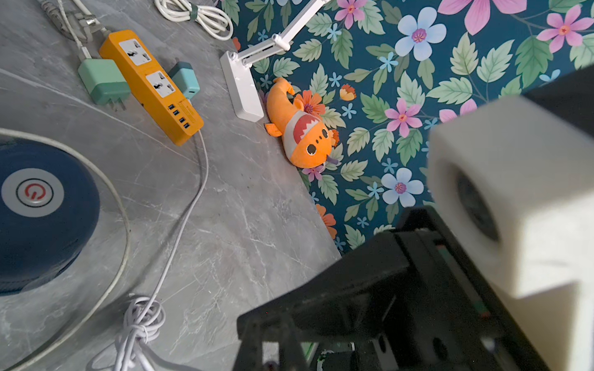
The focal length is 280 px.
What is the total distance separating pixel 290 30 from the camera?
0.49 m

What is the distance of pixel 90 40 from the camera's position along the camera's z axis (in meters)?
0.33

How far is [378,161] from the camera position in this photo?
2.202 ft

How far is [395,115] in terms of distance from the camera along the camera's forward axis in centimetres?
62.7

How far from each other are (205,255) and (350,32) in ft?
1.72

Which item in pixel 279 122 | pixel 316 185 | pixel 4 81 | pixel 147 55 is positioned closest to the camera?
pixel 4 81

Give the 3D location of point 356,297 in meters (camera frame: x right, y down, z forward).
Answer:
(0.023, 0.042, 0.117)

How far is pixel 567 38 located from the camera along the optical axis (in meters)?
0.50

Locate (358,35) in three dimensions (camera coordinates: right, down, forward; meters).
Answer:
(0.131, -0.305, 0.604)

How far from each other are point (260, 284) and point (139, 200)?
21.5 cm

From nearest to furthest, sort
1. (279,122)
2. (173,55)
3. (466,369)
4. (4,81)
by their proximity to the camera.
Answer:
(466,369)
(4,81)
(173,55)
(279,122)

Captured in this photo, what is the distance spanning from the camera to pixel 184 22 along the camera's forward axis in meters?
0.53

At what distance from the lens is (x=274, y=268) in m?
0.48

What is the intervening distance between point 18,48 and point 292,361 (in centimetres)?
40.0

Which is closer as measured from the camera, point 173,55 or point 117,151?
point 117,151

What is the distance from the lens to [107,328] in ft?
0.84

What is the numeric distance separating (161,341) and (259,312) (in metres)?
0.24

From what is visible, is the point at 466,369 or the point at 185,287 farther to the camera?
the point at 185,287

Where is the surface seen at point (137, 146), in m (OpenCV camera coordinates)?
(-0.209, -0.048, 0.348)

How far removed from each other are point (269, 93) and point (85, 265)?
49.9 centimetres

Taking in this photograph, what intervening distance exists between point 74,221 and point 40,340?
0.12 m

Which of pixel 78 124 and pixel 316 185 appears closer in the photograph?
pixel 78 124

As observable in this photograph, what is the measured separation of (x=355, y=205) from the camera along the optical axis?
72.5 cm
